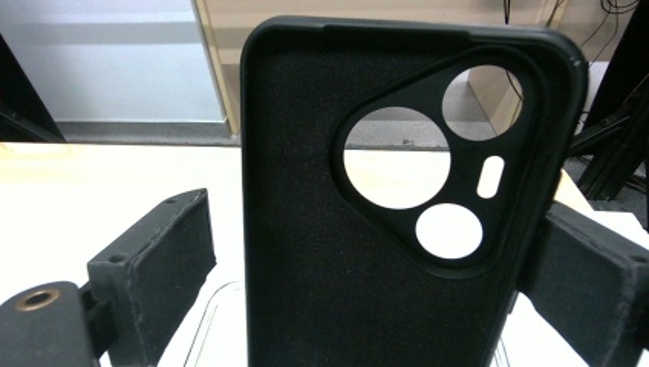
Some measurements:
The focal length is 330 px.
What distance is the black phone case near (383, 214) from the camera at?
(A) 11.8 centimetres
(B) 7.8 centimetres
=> (B)
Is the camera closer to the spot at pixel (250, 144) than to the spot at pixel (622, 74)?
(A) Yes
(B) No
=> (A)
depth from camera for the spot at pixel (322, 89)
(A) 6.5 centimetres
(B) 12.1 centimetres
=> (A)
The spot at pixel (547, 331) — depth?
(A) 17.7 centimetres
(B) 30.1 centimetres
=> (A)
